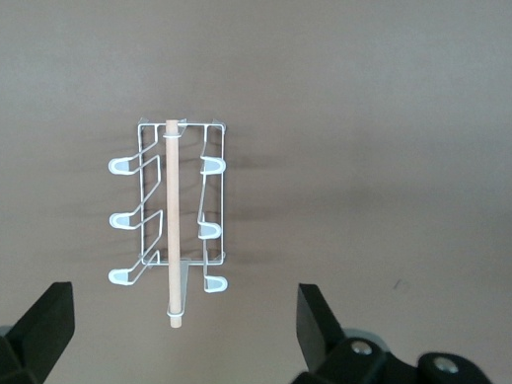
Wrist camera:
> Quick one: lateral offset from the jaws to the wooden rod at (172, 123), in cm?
Left by 3.1cm
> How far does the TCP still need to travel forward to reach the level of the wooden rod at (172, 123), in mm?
Approx. 266mm
